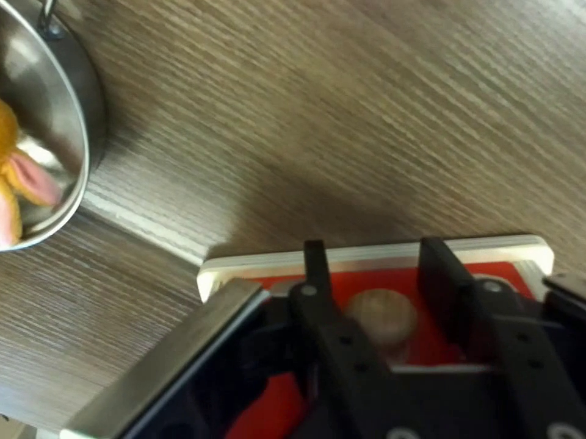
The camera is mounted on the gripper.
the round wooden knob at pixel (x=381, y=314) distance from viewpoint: 0.152m
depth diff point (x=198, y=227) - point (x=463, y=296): 0.066m
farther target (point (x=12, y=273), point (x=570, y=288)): point (x=12, y=273)
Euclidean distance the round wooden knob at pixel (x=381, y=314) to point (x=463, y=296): 0.030m
